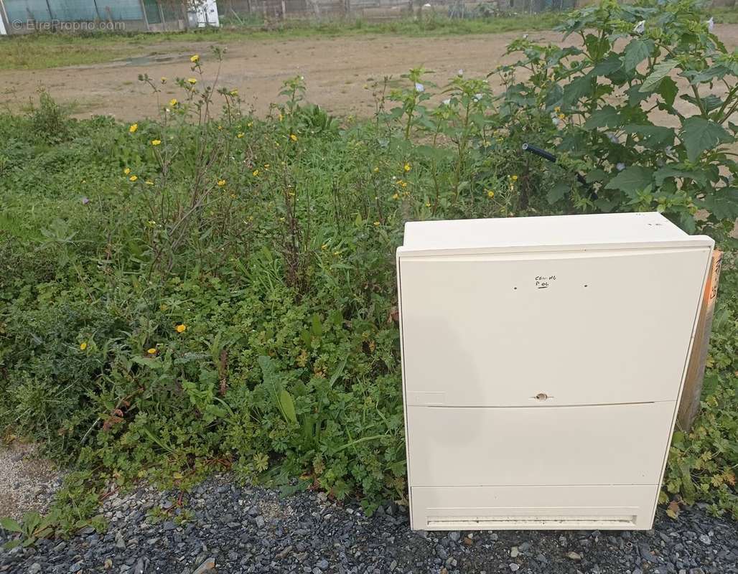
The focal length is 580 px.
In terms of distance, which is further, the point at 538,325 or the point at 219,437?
the point at 219,437

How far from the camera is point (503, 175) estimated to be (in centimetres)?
402

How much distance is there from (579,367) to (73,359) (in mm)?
2234

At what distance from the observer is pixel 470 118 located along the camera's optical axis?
3.81m

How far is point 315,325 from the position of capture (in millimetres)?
2932

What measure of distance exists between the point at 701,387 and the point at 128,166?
4.80m

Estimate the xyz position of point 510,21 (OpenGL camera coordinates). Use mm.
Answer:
(4660, 8717, -19016)

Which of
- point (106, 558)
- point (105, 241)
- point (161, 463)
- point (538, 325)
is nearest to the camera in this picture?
point (538, 325)

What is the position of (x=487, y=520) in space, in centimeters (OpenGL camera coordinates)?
(44, -87, -215)

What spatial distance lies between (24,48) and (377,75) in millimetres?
11625

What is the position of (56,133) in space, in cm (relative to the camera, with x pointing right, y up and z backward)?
(-335, 165, -620)

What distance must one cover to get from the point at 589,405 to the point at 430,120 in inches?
98.2

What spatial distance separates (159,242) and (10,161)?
305 centimetres

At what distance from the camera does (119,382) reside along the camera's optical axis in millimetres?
2682

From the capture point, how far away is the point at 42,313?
9.83 ft

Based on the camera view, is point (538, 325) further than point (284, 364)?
No

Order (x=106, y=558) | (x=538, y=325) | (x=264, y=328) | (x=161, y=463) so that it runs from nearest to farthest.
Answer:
(x=538, y=325), (x=106, y=558), (x=161, y=463), (x=264, y=328)

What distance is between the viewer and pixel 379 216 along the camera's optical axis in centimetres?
357

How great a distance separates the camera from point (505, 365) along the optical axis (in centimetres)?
184

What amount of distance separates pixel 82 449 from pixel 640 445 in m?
2.29

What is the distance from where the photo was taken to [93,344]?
272cm

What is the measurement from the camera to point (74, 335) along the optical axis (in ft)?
9.41

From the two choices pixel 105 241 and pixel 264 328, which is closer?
pixel 264 328
